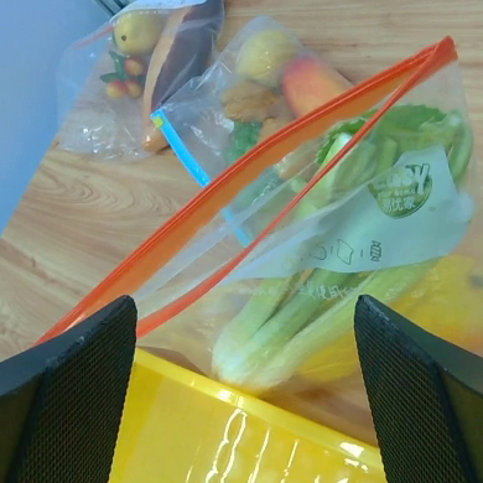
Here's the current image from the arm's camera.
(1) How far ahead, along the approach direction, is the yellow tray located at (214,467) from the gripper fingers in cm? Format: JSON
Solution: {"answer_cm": 3.8}
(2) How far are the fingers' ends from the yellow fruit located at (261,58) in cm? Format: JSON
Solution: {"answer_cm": 38.7}
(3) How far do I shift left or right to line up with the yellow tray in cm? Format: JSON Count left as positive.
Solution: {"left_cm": 2.8}
